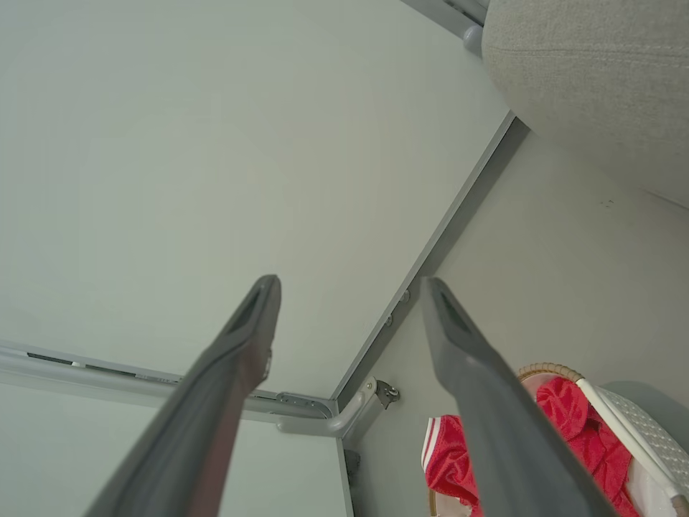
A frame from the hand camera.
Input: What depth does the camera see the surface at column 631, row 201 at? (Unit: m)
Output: Roughly 0.504 m.
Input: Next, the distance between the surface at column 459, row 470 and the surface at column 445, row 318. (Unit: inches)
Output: Just about 16.9 in.
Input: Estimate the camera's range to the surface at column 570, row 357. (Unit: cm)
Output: Depth: 52.2 cm.
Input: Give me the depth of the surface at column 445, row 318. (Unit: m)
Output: 0.091 m.
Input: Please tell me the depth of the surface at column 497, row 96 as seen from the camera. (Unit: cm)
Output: Estimated at 67.0 cm.
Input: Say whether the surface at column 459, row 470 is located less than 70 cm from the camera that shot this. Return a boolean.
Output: True
